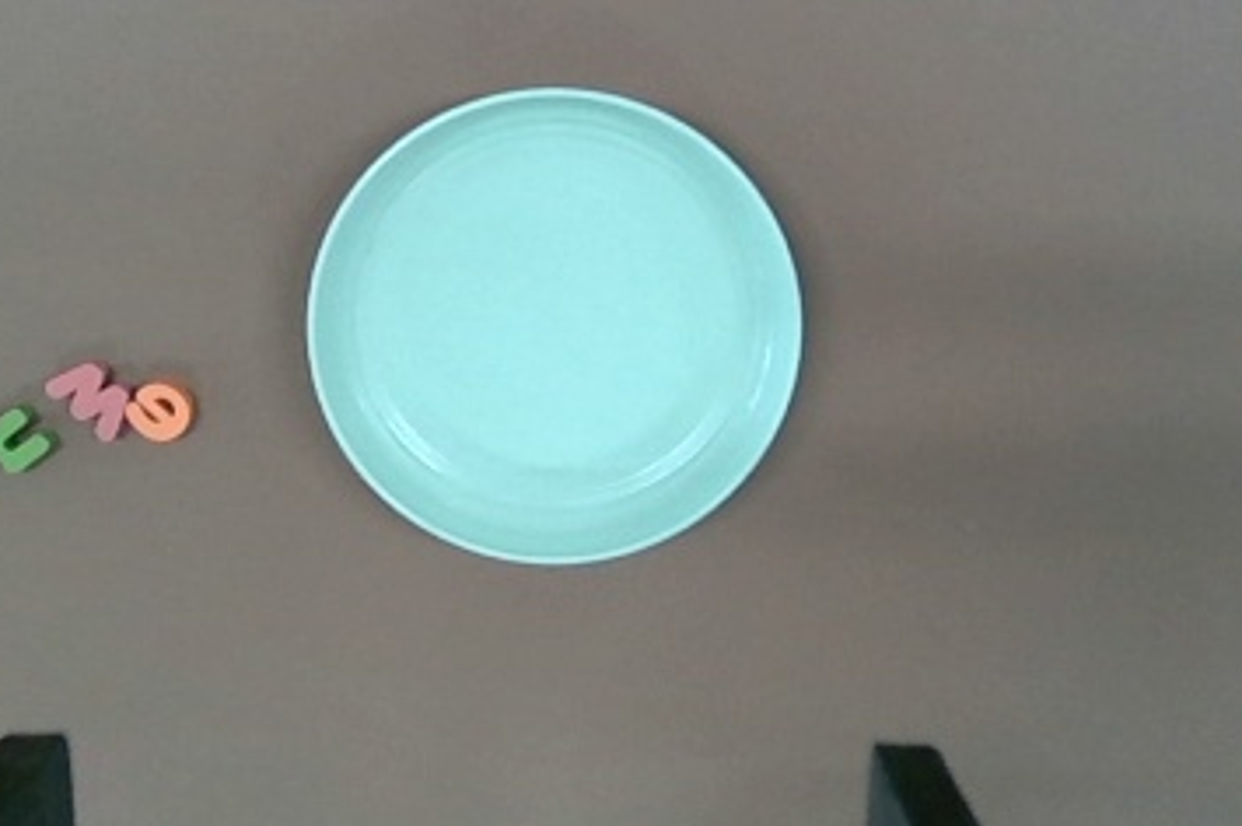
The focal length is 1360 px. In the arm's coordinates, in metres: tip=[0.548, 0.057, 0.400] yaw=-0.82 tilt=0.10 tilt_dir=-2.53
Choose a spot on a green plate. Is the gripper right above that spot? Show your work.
Green plate: pixel (554, 323)
Where the gripper would land: (548, 219)
Error right in the picture ≈ 0.002 m
Error up in the picture ≈ -0.044 m
Picture right, in the arm's axes = (cos(yaw), sin(yaw)) = (cos(-0.82), sin(-0.82)) = (0.682, -0.731)
Picture up, in the arm's axes = (-sin(yaw), cos(yaw)) = (0.731, 0.682)
Move = error right × picture right + error up × picture up = 0.002 × (0.682, -0.731) + (-0.044) × (0.731, 0.682) = (-0.031, -0.031) m
Goal = tip + move = (0.548, 0.057) + (-0.031, -0.031) = (0.517, 0.026) m
Length of the move = √((-0.031)² + (-0.031)²) = 0.044 m
Lined up (within 0.02 m)? 0.044 ≥ 0.02, so no
